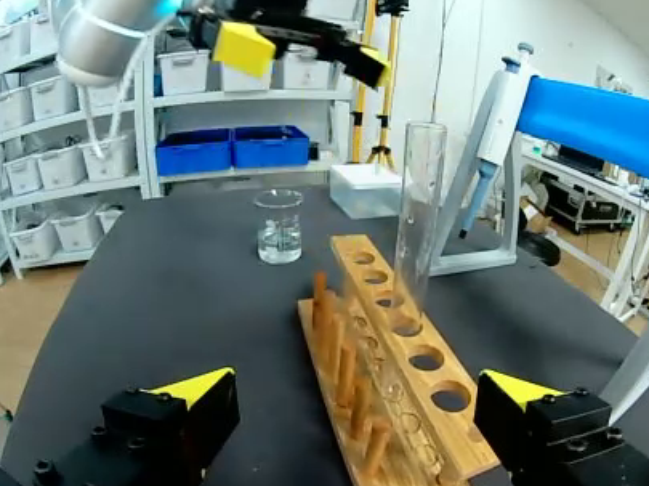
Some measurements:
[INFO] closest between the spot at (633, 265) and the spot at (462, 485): the spot at (462, 485)
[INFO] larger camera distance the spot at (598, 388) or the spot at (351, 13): the spot at (351, 13)
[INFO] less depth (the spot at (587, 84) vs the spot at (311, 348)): the spot at (311, 348)
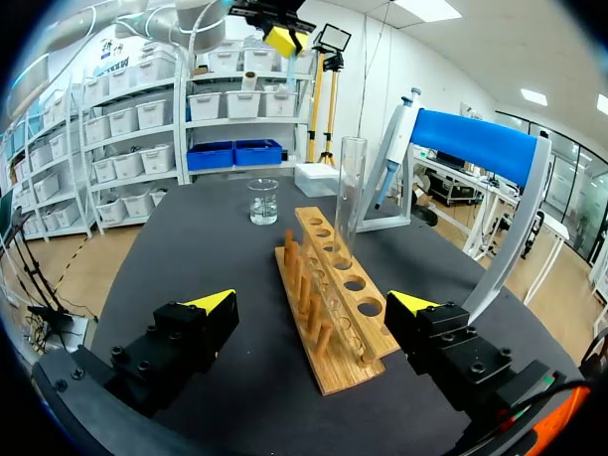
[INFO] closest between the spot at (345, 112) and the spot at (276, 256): the spot at (276, 256)
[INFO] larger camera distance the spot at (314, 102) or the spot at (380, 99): the spot at (380, 99)
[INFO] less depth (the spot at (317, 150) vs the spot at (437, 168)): the spot at (437, 168)
